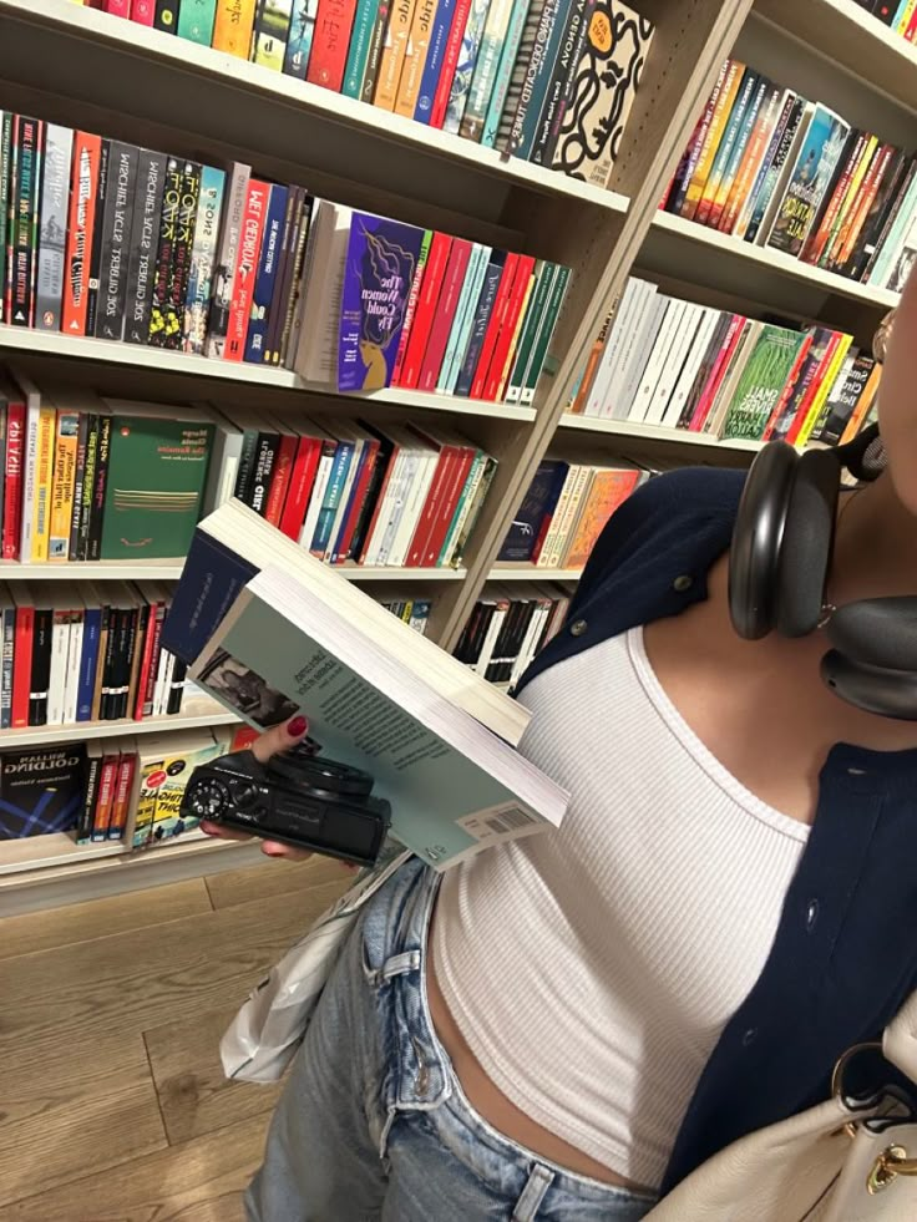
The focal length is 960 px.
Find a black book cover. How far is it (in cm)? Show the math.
Location: (116, 239)
Edge pixels: (109, 336), (123, 145)
Size in the image = sqrt((123 - 109)^2 + (336 - 145)^2) = 192 px
True size: about 17.1 cm
Distance from the camera = focal length * true size / size in the image = 960 * 17.1 / 192 = 85.5 cm
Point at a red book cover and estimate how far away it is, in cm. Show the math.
Location: (79, 232)
Edge pixels: (71, 334), (86, 132)
Size in the image = sqrt((86 - 71)^2 + (334 - 132)^2) = 203 px
True size: about 17.7 cm
Distance from the camera = focal length * true size / size in the image = 960 * 17.7 / 203 = 83.7 cm
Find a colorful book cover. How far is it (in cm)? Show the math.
Location: (202, 258)
Edge pixels: (192, 350), (212, 166)
Size in the image = sqrt((212 - 192)^2 + (350 - 166)^2) = 185 px
True size: about 17.3 cm
Distance from the camera = focal length * true size / size in the image = 960 * 17.3 / 185 = 89.8 cm
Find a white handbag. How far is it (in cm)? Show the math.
Location: (294, 988)
Edge pixels: (234, 1078), (399, 846)
Size in the image = sqrt((399 - 234)^2 + (1078 - 846)^2) = 285 px
True size: about 21.3 cm
Distance from the camera = focal length * true size / size in the image = 960 * 21.3 / 285 = 71.7 cm
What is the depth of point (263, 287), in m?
0.937
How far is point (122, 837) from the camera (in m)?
1.237
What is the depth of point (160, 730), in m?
1.209
